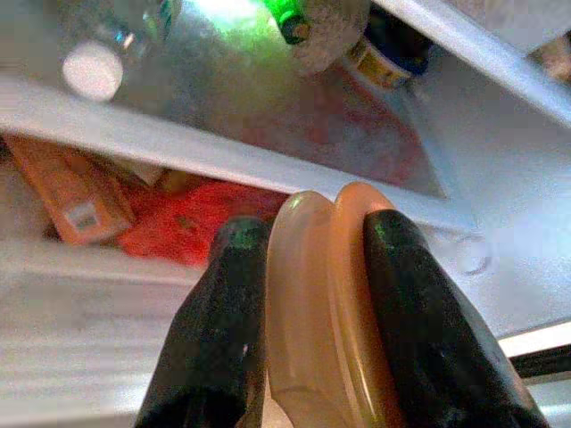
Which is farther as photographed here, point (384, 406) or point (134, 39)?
point (134, 39)

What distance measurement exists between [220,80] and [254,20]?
0.113 m

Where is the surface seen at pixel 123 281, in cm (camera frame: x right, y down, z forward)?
(-18.6, 7.7, 40.2)

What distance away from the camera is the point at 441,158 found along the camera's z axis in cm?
45.6

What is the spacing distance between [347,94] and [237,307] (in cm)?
41.1

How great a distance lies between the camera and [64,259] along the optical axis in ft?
1.185

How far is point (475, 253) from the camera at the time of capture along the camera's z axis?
41.4 cm

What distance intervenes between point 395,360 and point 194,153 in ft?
0.729

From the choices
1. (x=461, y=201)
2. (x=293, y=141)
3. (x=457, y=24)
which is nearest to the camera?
(x=457, y=24)

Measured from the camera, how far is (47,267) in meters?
0.352

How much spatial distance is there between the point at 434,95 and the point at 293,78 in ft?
0.698

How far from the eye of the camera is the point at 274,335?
7.5 cm

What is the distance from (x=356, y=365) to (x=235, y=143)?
242 millimetres

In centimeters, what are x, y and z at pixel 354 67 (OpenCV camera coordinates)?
(8.6, -19.2, 47.2)

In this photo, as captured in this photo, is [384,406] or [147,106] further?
[147,106]

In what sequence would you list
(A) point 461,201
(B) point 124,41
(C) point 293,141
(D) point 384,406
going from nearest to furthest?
(D) point 384,406 → (B) point 124,41 → (C) point 293,141 → (A) point 461,201

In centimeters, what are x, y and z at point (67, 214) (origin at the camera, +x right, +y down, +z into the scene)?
(-21.1, 0.1, 34.0)

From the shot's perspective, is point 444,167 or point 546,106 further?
point 444,167

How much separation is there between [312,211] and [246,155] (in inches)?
7.86

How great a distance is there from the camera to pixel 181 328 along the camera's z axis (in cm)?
6.2

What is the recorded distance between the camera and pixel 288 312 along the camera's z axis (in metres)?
0.076

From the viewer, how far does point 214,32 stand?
33.5 cm

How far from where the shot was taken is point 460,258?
0.429 metres
